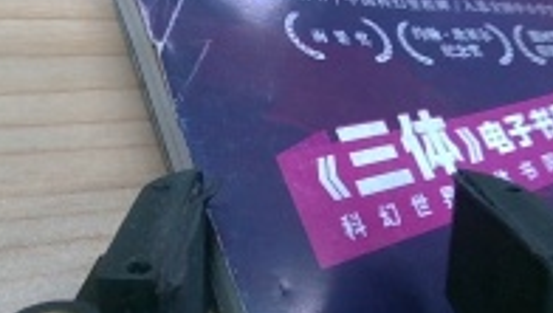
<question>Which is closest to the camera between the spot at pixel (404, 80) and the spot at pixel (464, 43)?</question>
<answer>the spot at pixel (404, 80)</answer>
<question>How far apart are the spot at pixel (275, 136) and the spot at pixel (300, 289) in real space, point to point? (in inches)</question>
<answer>about 1.1 in</answer>
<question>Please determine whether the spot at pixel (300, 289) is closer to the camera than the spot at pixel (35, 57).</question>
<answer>yes</answer>
